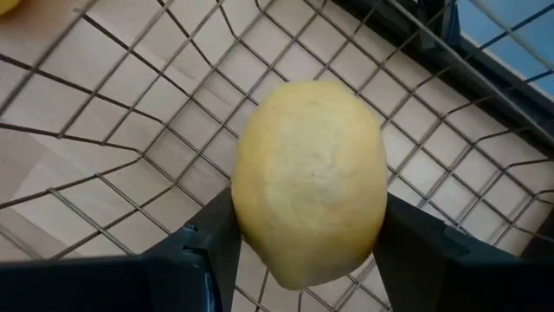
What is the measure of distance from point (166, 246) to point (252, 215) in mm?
25

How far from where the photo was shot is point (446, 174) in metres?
0.196

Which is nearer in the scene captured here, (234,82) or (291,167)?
(291,167)

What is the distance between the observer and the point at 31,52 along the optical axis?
0.189 metres

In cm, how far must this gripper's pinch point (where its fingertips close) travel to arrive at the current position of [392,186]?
11.1

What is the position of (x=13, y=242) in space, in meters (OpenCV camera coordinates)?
(-0.176, 0.058, 0.187)

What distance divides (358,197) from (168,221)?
15.2 cm

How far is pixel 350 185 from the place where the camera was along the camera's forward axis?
76 mm

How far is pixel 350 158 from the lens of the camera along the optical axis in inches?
3.04

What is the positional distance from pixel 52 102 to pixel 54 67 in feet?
0.079

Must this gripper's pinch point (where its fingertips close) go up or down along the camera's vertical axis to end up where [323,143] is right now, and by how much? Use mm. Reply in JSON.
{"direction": "up", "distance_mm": 22}

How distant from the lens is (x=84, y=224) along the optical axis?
0.189m

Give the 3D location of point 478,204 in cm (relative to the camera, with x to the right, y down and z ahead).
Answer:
(14.2, 3.5, 19.6)

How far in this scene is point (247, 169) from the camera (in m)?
0.084

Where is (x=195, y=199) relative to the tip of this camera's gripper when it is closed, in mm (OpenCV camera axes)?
(-65, 12, 80)

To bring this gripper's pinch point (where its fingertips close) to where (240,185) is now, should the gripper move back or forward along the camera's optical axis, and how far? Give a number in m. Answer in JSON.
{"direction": "back", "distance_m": 0.023}

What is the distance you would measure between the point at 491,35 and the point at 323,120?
7.58 inches

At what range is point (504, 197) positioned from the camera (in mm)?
196

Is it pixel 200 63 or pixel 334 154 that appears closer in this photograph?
pixel 334 154

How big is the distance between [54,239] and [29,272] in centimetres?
19.8

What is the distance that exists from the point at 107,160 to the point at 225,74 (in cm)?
9.9

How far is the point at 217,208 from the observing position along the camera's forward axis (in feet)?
0.280

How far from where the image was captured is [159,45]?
191mm

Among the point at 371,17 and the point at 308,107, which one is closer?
the point at 308,107

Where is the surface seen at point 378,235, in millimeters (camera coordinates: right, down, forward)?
(32, 25, 87)
